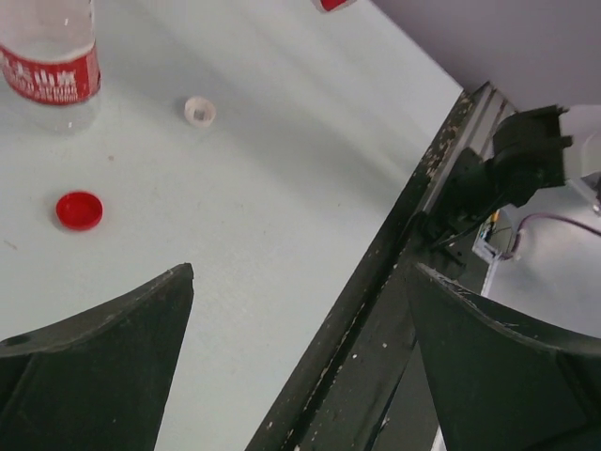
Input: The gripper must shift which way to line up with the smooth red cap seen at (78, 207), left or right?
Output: Left.
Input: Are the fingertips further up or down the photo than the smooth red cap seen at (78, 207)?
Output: Down.
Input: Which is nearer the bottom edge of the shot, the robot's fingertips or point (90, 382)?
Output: Point (90, 382).
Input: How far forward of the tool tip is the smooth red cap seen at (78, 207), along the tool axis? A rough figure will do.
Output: 12 centimetres.
